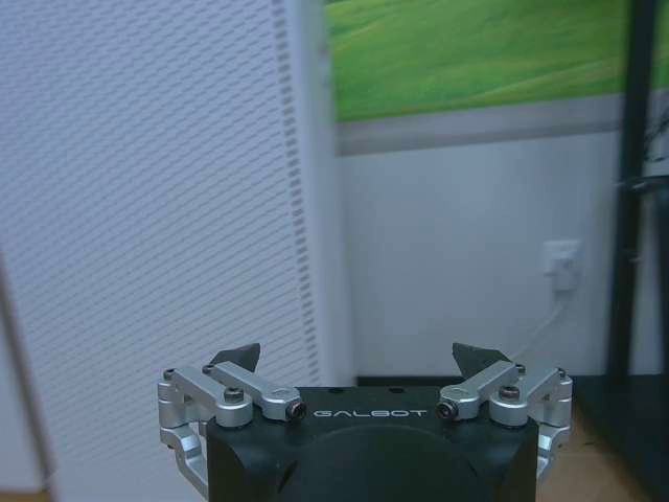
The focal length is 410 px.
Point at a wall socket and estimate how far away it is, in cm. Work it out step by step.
Pixel: (560, 258)
Edge pixels: (561, 241), (561, 291)
Size in the image = 291 - 241 = 50 px
Real size ≈ 12.7 cm
Distance = focal length · real size / size in the image = 410 · 12.7 / 50 = 104.1 cm
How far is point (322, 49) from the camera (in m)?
0.721
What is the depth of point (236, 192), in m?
0.596
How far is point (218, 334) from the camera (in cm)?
65.0
